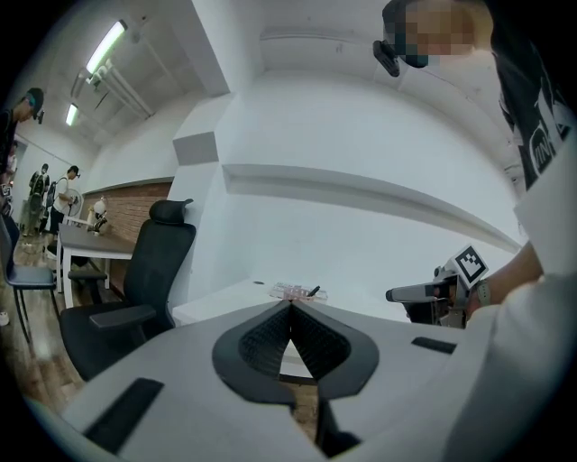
distance from camera to the spot at column 389, row 220	84.3 cm
spatial distance the spot at column 389, row 220 to the spot at column 207, row 156	134.9 cm
camera depth of the spot at column 211, row 113	73.0 cm
the spot at column 340, row 111 depth estimate	86.6 cm
lens-to-spot at column 207, row 156 distance	79.2 cm
